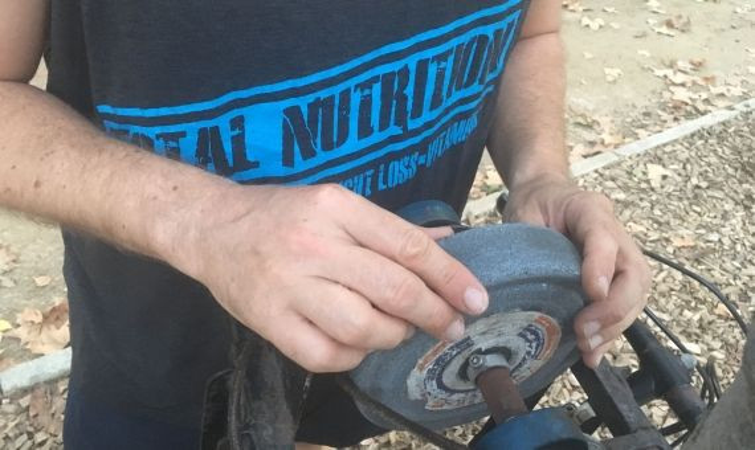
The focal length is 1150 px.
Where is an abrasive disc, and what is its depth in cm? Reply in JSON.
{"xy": [505, 327], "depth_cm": 63.7}
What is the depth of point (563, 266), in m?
0.624
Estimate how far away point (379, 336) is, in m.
0.563
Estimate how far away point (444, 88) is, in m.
0.751
